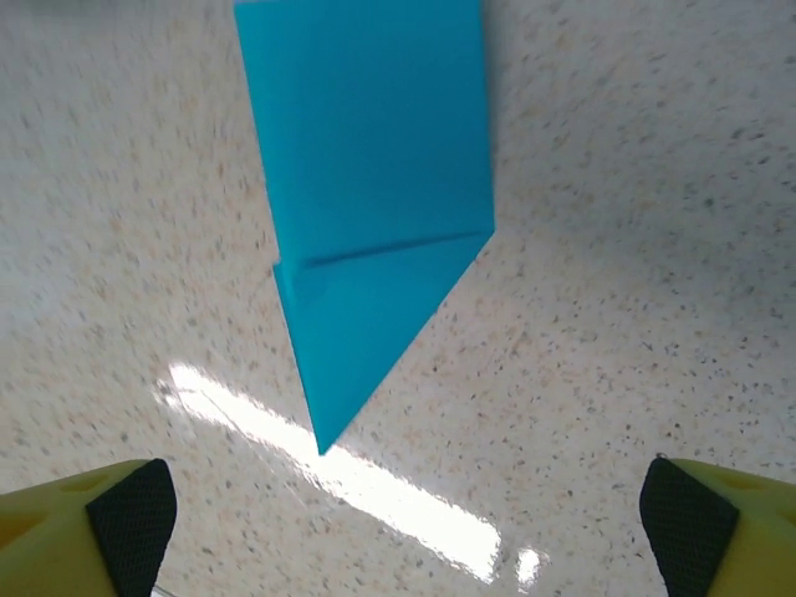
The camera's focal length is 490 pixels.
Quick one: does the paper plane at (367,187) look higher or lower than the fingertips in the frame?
higher
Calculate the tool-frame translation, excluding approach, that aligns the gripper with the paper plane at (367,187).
1.6 cm left, 2.5 cm up
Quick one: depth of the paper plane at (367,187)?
20.8 cm
